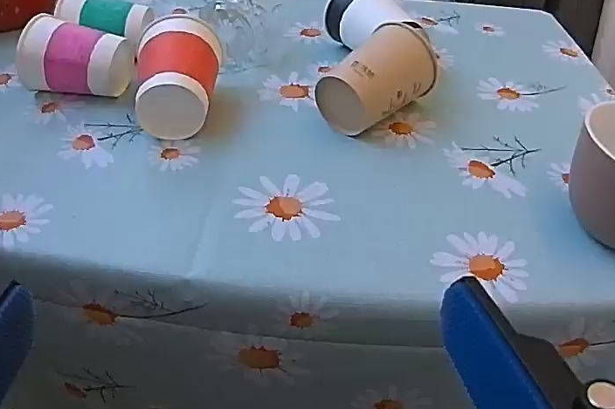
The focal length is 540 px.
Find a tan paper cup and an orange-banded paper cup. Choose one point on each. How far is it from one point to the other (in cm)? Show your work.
Tan paper cup: at (393, 68), depth ≈ 39.4 cm
Orange-banded paper cup: at (179, 51), depth ≈ 41.3 cm
Difference in the image plane ≈ 16.4 cm
Depth difference = 41.3 - 39.4 = 1.9 cm
Total distance = √(difference in the image plane² + depth difference²) = √(16.4² + 1.9²) = 16.5 cm
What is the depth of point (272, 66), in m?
0.517
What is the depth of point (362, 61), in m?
0.395
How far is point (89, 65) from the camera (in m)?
0.447
